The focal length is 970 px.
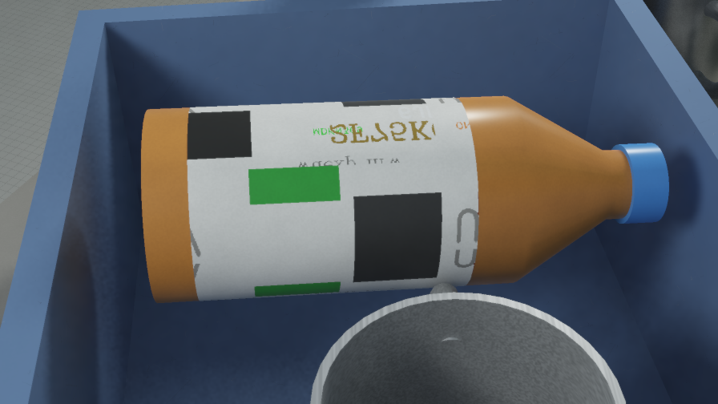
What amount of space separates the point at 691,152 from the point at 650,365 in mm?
107

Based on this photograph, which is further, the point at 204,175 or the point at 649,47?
the point at 649,47

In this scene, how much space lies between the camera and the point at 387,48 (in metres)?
0.462

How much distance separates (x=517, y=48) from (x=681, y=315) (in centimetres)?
15.1

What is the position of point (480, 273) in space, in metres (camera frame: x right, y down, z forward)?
(0.043, 0.025, 0.343)

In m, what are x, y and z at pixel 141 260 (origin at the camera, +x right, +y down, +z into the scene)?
(-0.109, 0.030, 0.488)

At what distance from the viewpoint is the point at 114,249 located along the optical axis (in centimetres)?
42.2

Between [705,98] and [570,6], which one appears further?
[570,6]

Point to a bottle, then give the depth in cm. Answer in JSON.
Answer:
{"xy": [373, 195], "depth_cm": 32.3}

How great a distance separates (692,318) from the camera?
1.275 ft

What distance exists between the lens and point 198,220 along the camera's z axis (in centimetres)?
31.7

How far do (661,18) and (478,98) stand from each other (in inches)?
10.05

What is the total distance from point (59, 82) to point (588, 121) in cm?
153.8

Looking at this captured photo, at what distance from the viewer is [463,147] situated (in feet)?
1.080

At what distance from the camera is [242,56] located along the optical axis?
0.457 meters

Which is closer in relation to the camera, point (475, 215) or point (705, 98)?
point (475, 215)

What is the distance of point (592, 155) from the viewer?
0.351 metres

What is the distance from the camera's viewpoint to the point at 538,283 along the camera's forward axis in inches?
18.65
